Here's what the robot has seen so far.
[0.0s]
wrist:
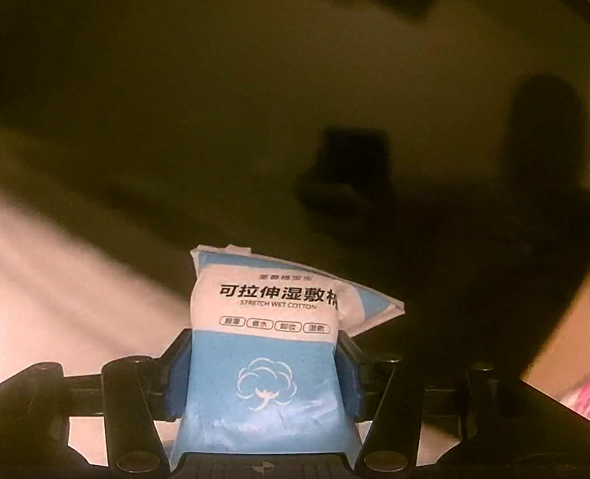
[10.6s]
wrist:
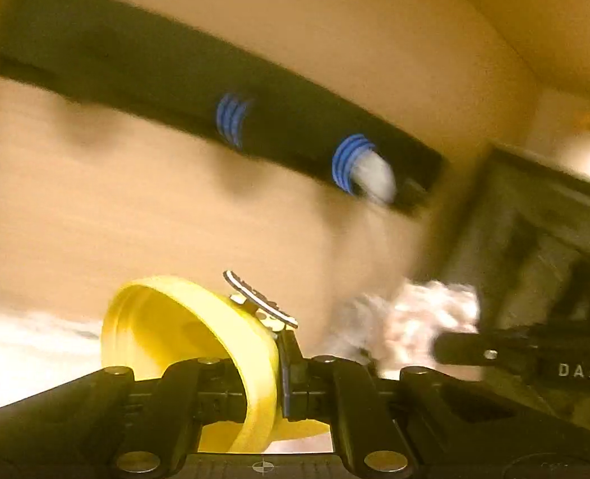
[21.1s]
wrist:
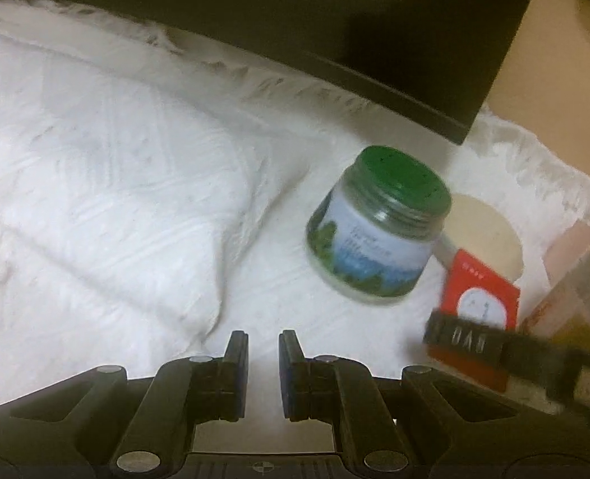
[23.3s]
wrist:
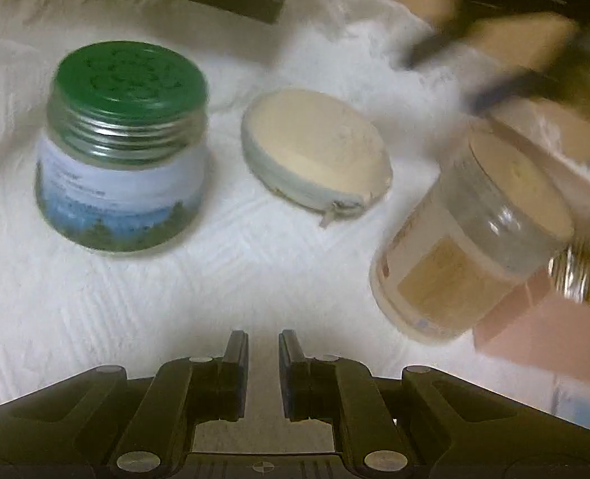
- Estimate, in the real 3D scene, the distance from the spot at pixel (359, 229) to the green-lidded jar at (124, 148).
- about 0.155 m
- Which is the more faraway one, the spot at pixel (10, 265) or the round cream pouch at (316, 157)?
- the round cream pouch at (316, 157)
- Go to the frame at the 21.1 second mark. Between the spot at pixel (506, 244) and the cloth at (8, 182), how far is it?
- about 0.373 m
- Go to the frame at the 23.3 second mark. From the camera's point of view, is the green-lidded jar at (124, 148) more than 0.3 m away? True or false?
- false
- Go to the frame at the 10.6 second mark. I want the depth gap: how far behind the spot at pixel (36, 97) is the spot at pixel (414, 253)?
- about 0.277 m
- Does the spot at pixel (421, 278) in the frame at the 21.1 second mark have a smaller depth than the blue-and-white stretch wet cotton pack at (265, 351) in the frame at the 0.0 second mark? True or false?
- false
